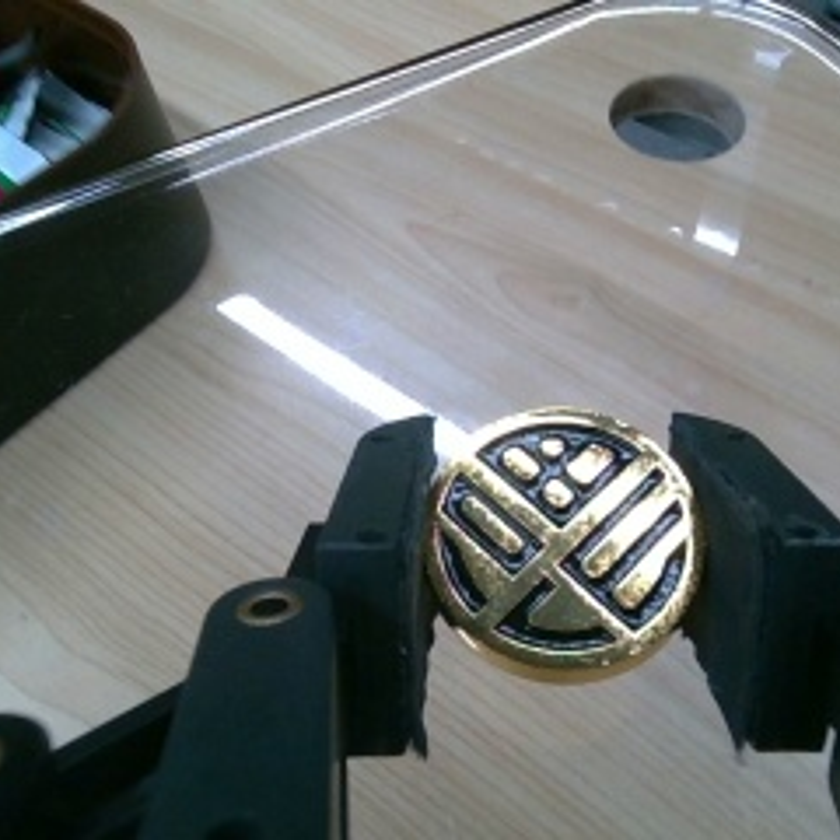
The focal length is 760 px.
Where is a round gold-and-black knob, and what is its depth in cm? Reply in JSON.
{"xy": [565, 540], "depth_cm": 8.9}
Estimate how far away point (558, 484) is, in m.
0.092
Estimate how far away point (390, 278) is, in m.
0.249
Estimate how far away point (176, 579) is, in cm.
19.9
